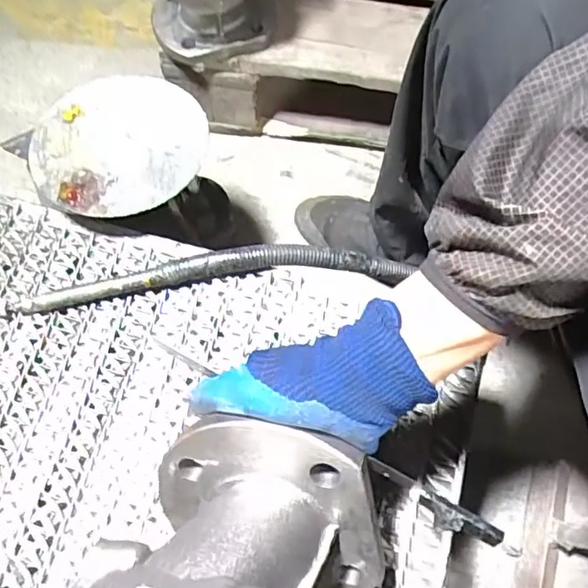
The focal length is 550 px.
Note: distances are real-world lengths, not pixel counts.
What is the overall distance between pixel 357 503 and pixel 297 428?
0.205 ft

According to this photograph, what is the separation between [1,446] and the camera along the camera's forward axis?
45.4 centimetres

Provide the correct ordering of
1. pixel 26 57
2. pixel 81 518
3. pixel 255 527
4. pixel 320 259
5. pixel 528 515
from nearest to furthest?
1. pixel 255 527
2. pixel 81 518
3. pixel 320 259
4. pixel 528 515
5. pixel 26 57

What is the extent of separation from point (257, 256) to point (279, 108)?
1.150ft

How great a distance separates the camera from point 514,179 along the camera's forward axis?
0.265m

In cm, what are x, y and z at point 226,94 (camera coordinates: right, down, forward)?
(-9.0, -26.6, 73.6)

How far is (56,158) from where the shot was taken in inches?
20.15

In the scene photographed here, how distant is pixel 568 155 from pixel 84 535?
1.362 feet

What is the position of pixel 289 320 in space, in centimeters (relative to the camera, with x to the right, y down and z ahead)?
(-0.4, 2.4, 49.4)

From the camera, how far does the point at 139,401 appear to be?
1.517 ft

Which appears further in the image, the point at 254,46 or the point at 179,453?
the point at 254,46

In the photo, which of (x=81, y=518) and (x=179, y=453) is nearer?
(x=179, y=453)

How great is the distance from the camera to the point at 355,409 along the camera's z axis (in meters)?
0.294

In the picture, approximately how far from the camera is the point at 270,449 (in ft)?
1.065

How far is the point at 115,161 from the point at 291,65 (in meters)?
0.289

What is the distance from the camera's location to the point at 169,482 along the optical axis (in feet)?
1.188

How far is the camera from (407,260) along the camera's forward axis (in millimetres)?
573

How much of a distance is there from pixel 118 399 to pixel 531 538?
44.6cm

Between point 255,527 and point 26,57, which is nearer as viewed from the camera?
point 255,527

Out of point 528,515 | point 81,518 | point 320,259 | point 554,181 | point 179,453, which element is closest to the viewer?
point 554,181

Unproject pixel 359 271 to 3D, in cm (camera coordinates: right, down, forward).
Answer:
(6.3, -2.1, 53.1)

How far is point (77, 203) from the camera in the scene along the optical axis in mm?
492

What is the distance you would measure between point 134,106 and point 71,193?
0.109 m
